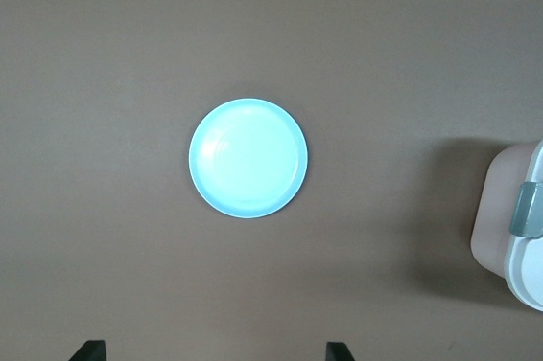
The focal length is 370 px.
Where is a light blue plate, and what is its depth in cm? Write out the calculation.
Location: (247, 150)
Edges: (189, 158), (307, 158)
Span in the image = 307 - 189 = 118 px
Physical span ~ 18.5 cm
Depth = focal length * physical span / span in the image = 370 * 18.5 / 118 = 58.0 cm
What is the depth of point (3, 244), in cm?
64.3
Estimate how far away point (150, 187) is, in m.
0.614
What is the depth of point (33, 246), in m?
0.640
